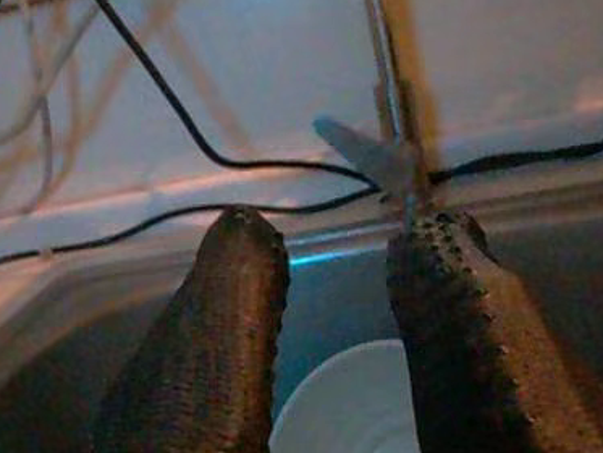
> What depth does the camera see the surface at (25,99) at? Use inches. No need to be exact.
20
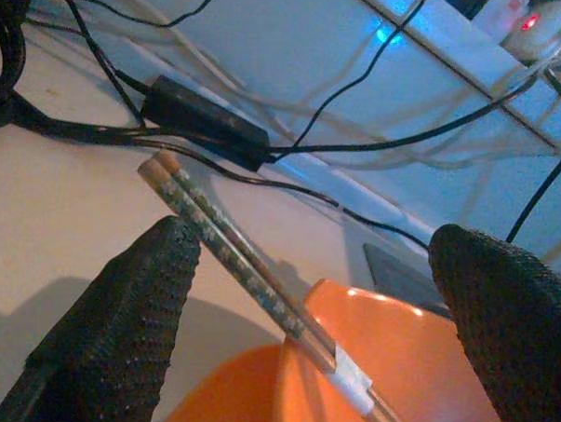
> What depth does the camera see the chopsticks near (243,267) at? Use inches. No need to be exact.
5
